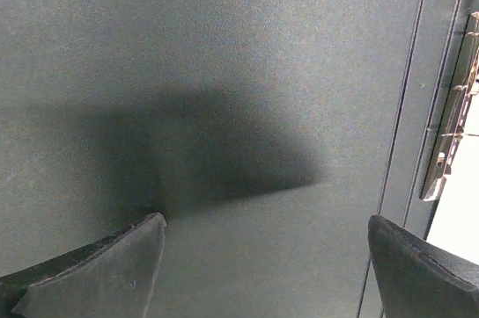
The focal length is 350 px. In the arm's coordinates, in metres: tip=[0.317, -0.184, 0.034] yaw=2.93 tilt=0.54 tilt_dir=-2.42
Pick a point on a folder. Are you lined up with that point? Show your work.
Folder: at (261, 122)
Where the gripper would land: (254, 203)
Offset right in the picture ≈ 0.004 m
Offset up in the picture ≈ 0.040 m
Picture right, in the arm's axes = (cos(yaw), sin(yaw)) = (cos(2.93), sin(2.93)) = (-0.978, 0.210)
Picture up, in the arm's axes = (-sin(yaw), cos(yaw)) = (-0.210, -0.978)
Move = offset right × picture right + offset up × picture up = 0.004 × (-0.978, 0.210) + 0.040 × (-0.210, -0.978) = (-0.012, -0.038) m
New position = tip + move = (0.317, -0.184) + (-0.012, -0.038) = (0.305, -0.222) m
Distance to move = √((-0.012)² + (-0.038)²) = 0.040 m
Lined up (within 0.02 m)? 0.040 ≥ 0.02, so no
